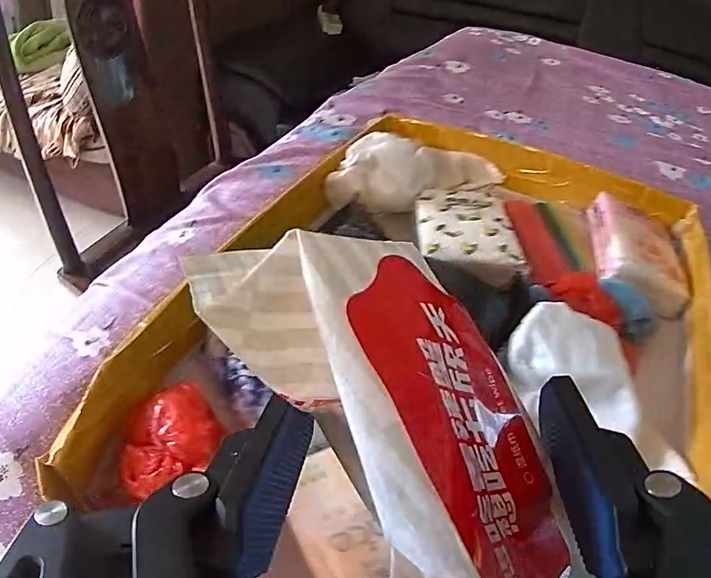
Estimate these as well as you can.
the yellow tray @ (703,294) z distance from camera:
22 centimeters
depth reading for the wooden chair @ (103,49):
62 centimeters
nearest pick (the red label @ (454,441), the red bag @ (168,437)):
the red label
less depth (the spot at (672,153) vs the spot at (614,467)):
the spot at (614,467)
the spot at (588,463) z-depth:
8 centimeters
